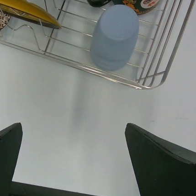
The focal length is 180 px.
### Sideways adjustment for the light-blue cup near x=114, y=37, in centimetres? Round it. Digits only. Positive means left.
-5

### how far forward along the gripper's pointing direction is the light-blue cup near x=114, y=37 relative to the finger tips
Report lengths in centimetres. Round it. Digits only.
14

